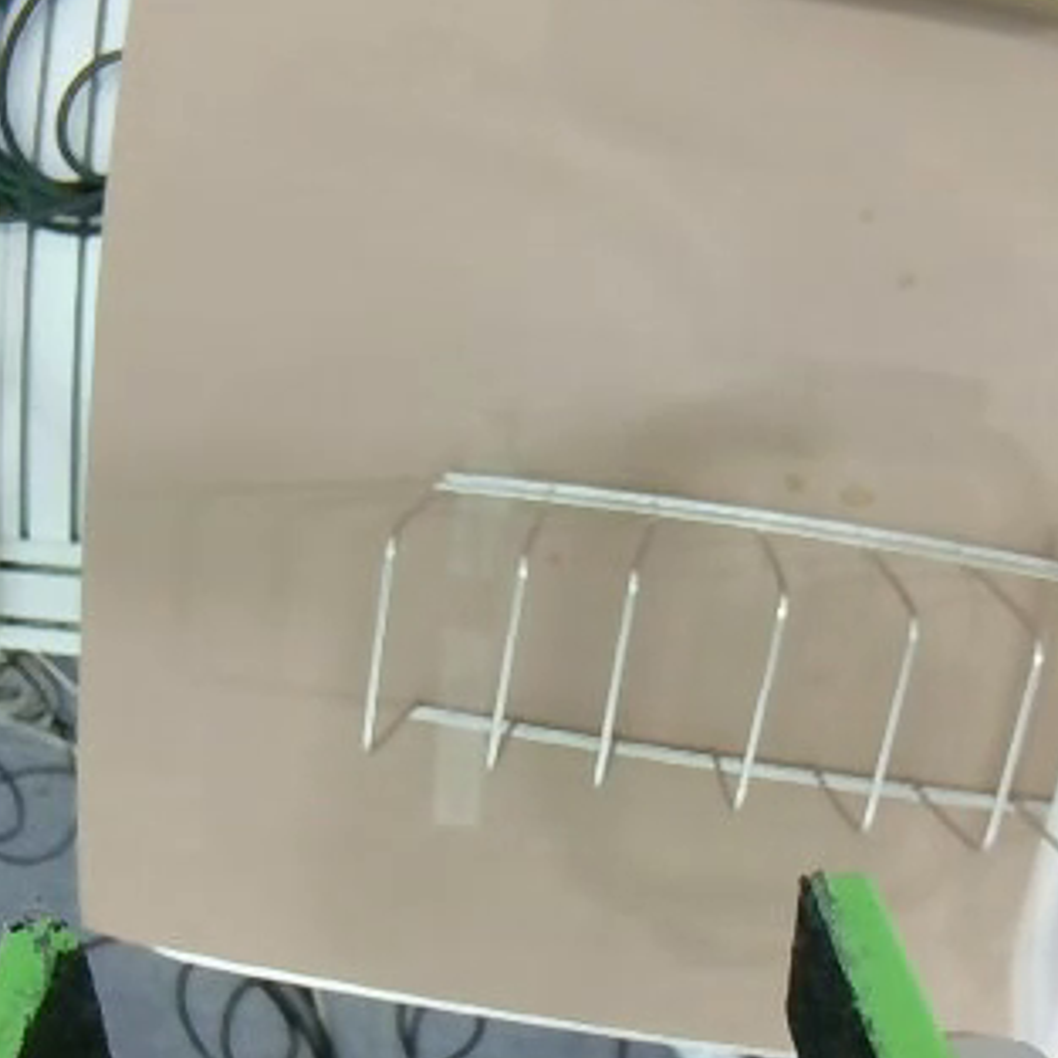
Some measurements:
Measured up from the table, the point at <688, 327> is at 0.0 cm.
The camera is 43.2 cm above the table.
